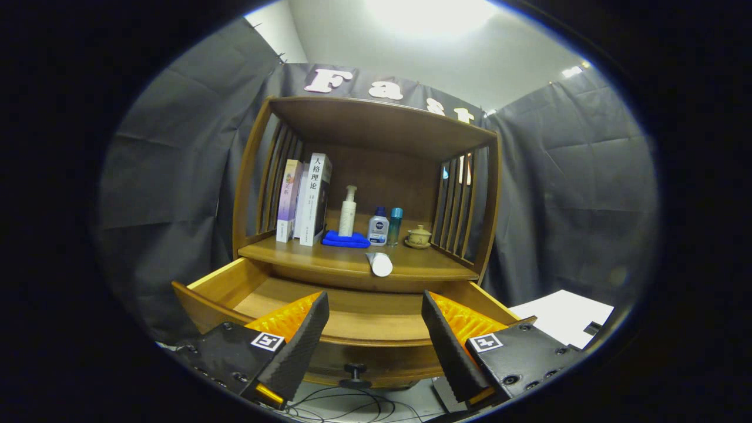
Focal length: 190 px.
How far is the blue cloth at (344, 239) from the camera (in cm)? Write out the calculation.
Actual size ~ 12.7 cm
Endpoints: (324, 238), (369, 241)
Size in pixels = sqrt((369 - 324)**2 + (241 - 238)**2) = 45 px
Distance from the camera = focal length * actual size / size in pixels = 190 * 12.7 / 45 = 53.6 cm
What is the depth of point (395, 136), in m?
0.52
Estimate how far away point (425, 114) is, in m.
0.36
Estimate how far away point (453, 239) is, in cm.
56.6
